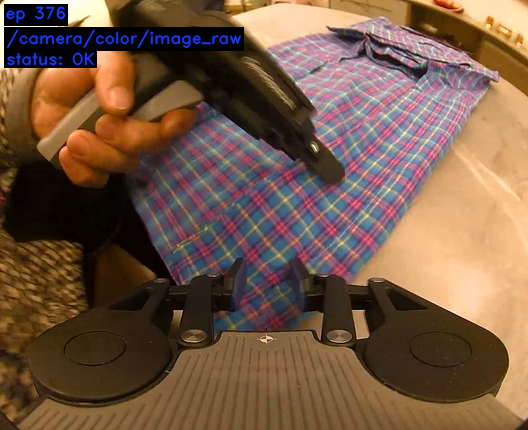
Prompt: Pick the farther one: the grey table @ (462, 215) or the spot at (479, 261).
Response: The grey table @ (462, 215)

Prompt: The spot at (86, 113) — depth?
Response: About 112 millimeters

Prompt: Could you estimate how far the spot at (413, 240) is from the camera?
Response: About 201 millimeters

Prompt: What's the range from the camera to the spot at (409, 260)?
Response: About 191 millimeters

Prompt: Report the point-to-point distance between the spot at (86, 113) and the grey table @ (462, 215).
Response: About 341 millimeters

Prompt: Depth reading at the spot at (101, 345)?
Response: About 48 millimeters

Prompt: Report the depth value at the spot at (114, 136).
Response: About 120 millimeters

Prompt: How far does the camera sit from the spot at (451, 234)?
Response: About 197 millimeters

